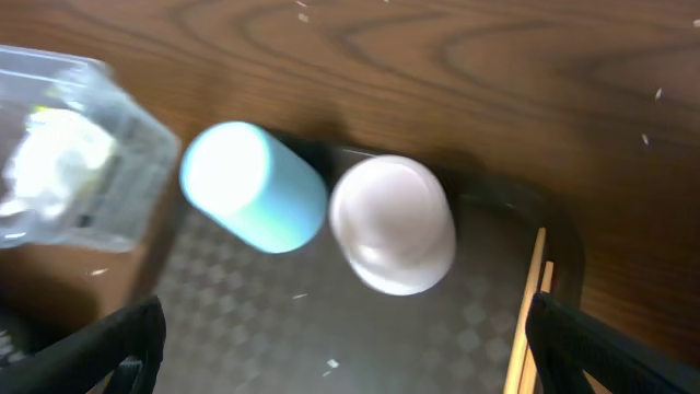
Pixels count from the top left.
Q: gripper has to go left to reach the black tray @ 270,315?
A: yes
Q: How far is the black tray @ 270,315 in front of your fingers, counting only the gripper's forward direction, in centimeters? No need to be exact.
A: 12 centimeters
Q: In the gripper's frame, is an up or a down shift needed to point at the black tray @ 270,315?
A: down
